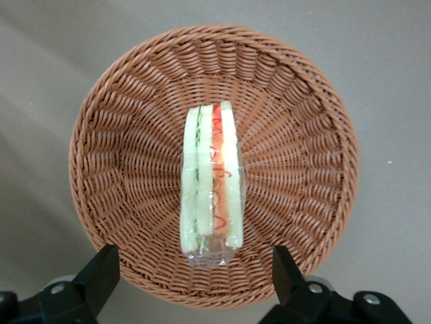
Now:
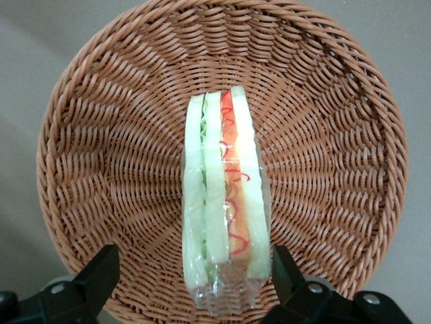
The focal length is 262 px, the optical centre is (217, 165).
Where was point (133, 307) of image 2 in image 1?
[143, 274]
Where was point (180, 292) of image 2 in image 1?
[180, 265]
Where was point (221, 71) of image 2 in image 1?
[214, 87]
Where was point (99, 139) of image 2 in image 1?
[115, 141]
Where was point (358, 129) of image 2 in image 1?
[323, 136]
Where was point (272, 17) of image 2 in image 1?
[252, 49]
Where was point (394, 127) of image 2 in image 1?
[348, 136]
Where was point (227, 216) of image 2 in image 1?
[212, 202]
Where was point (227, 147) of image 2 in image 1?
[215, 151]
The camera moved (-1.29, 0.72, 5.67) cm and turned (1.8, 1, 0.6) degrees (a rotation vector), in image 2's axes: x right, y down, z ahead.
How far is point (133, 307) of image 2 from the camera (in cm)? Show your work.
In image 1: (143, 274)
Lens distortion: small
With the camera's turn undone = (143, 274) rotated by (-1.8, -1, -0.6) degrees = (138, 285)
Disparity in y = 285 - 307 = -22 px
Pixels from centre = 285 - 165 = 120 px
Depth = (focal length * move down - pixels from centre * move ahead) / disparity = (262 * 0.72 - 120 * 5.67) / (-22) = (188.64 - 680.4) / (-22) = -491.76 / (-22) = 22.4 cm
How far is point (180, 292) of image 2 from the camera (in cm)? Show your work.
In image 1: (180, 265)
Lens distortion: small
With the camera's turn undone = (180, 265) rotated by (-1.8, -1, -0.6) degrees = (176, 275)
Disparity in y = 275 - 292 = -17 px
Pixels from centre = 275 - 165 = 110 px
Depth = (focal length * move down - pixels from centre * move ahead) / disparity = (262 * 0.72 - 110 * 5.67) / (-17) = (188.64 - 623.7) / (-17) = -435.06 / (-17) = 25.6 cm
